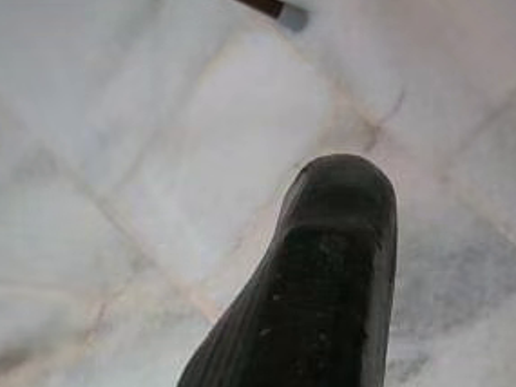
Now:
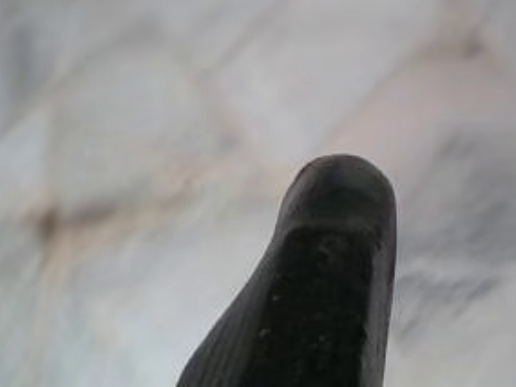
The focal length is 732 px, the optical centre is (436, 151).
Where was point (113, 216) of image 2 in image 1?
[29, 357]
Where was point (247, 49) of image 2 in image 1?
[145, 166]
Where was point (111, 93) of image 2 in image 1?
[12, 231]
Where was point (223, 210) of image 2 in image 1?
[142, 332]
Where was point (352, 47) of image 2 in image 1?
[249, 149]
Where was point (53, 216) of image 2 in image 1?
out of view
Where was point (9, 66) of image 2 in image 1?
out of view
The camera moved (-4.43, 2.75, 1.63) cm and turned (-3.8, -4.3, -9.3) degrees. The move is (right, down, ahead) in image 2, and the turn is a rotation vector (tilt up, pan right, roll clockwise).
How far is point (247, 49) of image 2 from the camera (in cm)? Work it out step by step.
Same point in image 1: (145, 166)
Lens distortion: small
With the camera's turn undone = (145, 166) rotated by (3.8, 4.3, 9.3) degrees = (211, 76)
Parallax in x = 211 - 247 = -36 px
Pixels from centre = 211 - 436 = -225 px
Depth = (focal length × move right - pixels from centre × move ahead) / parallax = (732 × (-4.43) - (-225) × 1.63) / (-36) = (-3242.76 - (-366.75)) / (-36) = -2876.01 / (-36) = 79.9 cm
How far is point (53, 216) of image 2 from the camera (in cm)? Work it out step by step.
Same point in image 1: out of view, so can't triangulate
Depth by eye ≈ 79.5 cm
